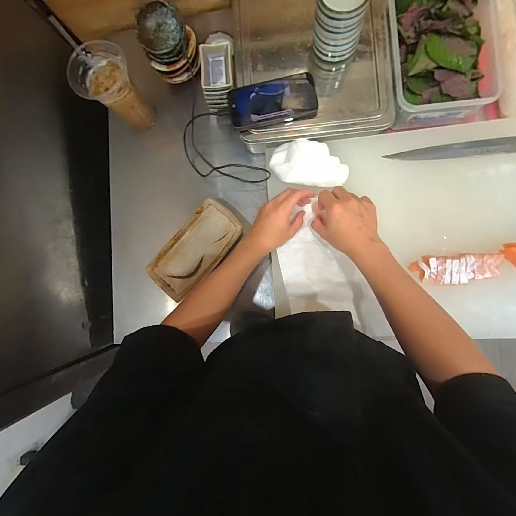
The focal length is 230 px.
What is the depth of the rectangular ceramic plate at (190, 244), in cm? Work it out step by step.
Opposite edges: (232, 211), (161, 289)
Physical size ≈ 22.6 cm
Size in the image = √((232 − 161)² + (289 − 211)²) = 105 px
Distance from the camera = focal length × physical size ÷ size in the image = 230 × 22.6 ÷ 105 = 49.5 cm
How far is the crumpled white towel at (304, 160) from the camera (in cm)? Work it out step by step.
Opposite edges: (270, 157), (349, 169)
Physical size ≈ 14.9 cm
Size in the image = √((349 − 270)² + (169 − 157)²) = 80 px
Distance from the camera = focal length × physical size ÷ size in the image = 230 × 14.9 ÷ 80 = 42.8 cm
